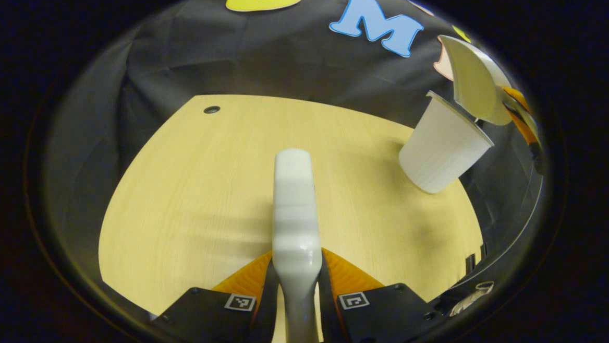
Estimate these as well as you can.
From the viewpoint of this photo, point x=406, y=238 is 32.9 centimetres away.
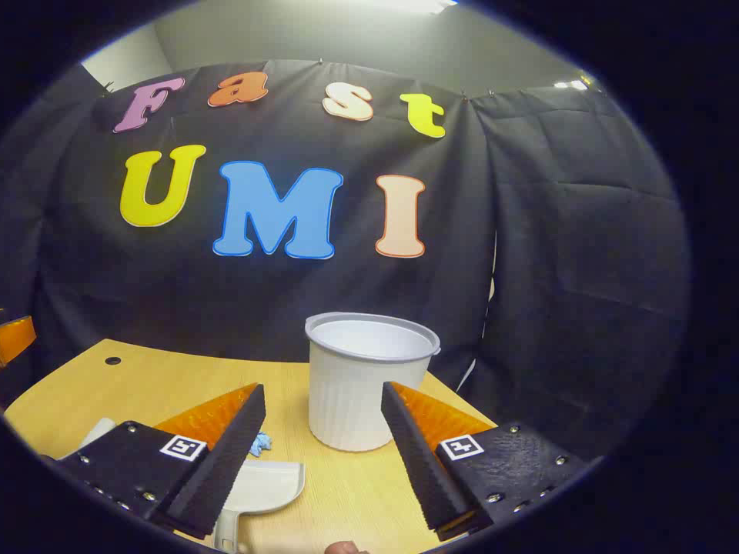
From the viewpoint of this photo, the light wooden table seen at x=155, y=385 is 33.5 centimetres away.
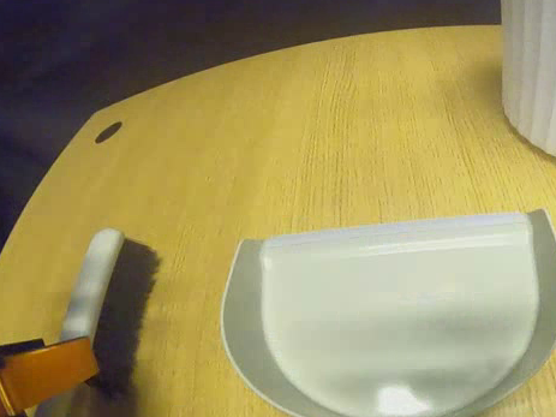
From the viewpoint of this photo, point x=210, y=305 is 27.4 centimetres away.
